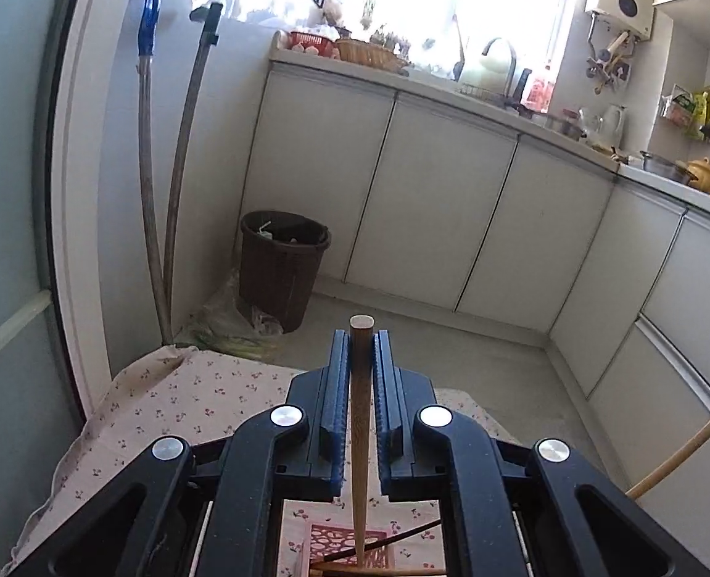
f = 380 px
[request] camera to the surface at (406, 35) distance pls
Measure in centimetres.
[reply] 141.6 cm
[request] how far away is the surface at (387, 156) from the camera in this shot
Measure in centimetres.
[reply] 109.6 cm
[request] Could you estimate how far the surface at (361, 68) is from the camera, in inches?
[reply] 38.3 in
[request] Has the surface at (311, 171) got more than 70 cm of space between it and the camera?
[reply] yes
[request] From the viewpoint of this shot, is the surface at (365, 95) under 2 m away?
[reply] yes
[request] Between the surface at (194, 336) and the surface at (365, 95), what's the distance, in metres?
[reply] 0.837 m
